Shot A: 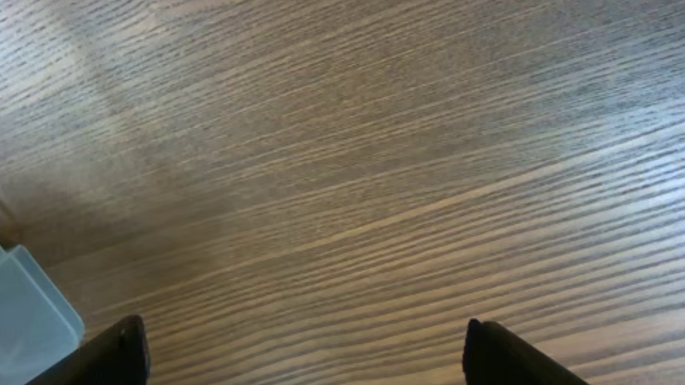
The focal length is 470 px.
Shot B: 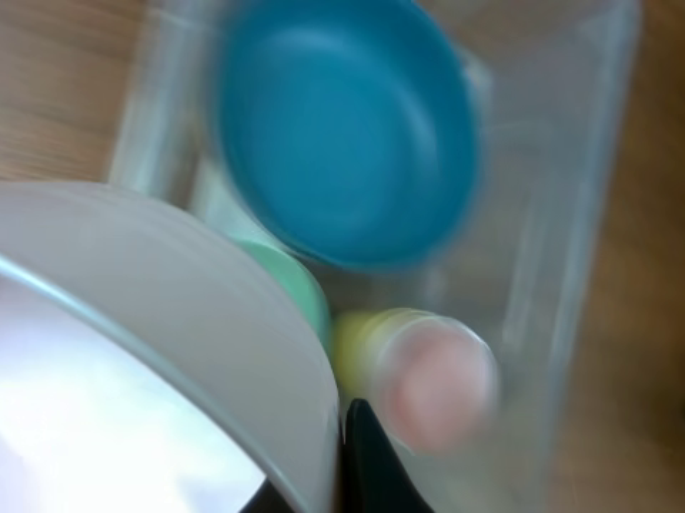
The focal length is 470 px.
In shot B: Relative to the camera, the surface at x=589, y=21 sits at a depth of 0.326 meters.
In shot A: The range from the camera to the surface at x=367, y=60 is 0.198 meters.
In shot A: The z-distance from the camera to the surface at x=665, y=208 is 0.227 meters.
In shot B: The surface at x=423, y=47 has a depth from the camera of 0.345 meters.
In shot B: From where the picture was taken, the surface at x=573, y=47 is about 0.341 meters away.
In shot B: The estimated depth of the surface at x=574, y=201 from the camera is 0.474 meters.
